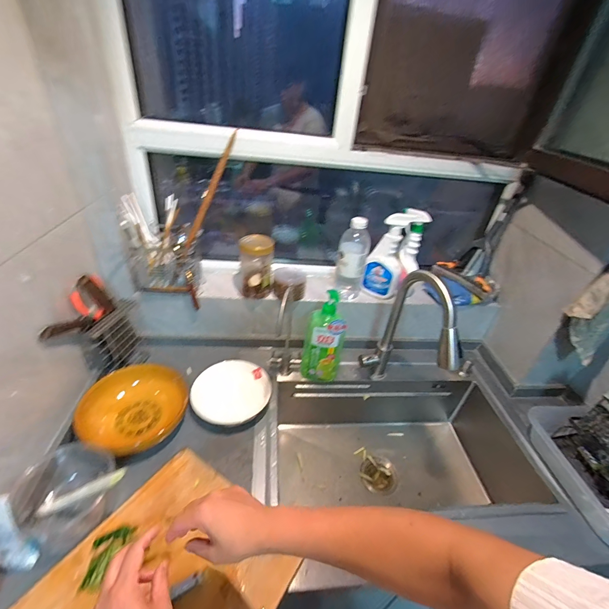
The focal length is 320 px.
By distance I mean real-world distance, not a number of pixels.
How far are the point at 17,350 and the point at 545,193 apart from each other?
4.087 ft

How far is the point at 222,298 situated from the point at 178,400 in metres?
0.296

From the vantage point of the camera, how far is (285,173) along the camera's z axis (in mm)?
1797

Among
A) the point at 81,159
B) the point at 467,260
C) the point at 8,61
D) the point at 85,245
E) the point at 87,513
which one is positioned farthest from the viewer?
the point at 467,260

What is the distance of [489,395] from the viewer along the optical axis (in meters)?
0.961

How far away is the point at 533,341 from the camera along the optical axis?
39.26 inches

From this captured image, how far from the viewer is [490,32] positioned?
0.939 meters

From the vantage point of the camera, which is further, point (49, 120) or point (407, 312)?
point (407, 312)

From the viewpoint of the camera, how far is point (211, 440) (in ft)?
2.507

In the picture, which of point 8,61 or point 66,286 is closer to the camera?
point 8,61

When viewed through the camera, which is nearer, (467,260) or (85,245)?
(85,245)

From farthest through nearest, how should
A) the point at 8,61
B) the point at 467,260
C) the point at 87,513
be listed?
the point at 467,260 → the point at 87,513 → the point at 8,61

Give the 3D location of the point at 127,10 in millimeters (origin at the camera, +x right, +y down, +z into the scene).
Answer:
(-379, -630, 683)

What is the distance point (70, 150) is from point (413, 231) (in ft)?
2.803

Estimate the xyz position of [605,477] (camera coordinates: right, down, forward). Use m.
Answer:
(0.672, 0.387, 0.710)

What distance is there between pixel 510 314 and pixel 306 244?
784mm

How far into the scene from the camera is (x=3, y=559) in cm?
51.1

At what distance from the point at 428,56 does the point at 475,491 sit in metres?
1.368

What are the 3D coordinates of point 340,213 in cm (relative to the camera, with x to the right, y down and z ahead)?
(13.4, -34.1, 118.8)

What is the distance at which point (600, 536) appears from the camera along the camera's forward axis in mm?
668

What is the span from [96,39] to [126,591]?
0.971 metres

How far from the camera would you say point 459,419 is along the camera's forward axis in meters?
1.099

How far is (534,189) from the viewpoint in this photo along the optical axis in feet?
2.936
